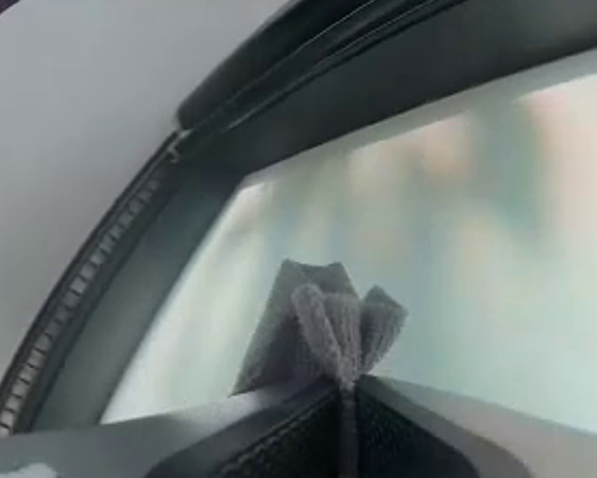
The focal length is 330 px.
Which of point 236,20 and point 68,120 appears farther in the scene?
point 236,20

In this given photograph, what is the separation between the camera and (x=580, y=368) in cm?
7.5

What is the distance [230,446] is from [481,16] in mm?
214

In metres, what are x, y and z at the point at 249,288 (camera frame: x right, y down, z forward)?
(-0.036, 0.037, 0.243)

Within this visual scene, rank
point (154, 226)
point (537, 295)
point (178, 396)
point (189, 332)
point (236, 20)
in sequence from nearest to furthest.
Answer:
point (537, 295) < point (178, 396) < point (189, 332) < point (154, 226) < point (236, 20)

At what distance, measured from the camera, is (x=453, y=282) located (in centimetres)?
12.7

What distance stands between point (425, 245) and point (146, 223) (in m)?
0.275

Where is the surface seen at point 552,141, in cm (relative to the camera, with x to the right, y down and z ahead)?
(12.0, -4.7, 12.3)

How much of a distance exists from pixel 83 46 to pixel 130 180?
0.200 m

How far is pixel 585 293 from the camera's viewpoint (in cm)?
8.5

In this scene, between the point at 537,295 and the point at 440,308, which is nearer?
the point at 537,295

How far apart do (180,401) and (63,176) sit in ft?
0.983

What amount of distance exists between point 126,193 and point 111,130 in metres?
0.091

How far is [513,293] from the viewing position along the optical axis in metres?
0.105

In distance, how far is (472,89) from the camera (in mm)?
188

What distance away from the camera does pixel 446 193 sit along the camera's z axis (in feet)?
0.514

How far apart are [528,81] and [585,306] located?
0.476 feet

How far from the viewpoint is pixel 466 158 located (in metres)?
0.159

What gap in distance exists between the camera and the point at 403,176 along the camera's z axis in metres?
0.190

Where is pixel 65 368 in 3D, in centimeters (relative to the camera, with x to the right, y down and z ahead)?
(-21.0, 11.5, 26.1)

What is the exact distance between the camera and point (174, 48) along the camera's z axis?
17.81 inches

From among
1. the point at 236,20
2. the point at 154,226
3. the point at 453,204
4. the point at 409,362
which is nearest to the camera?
the point at 409,362

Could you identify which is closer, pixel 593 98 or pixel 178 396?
pixel 593 98
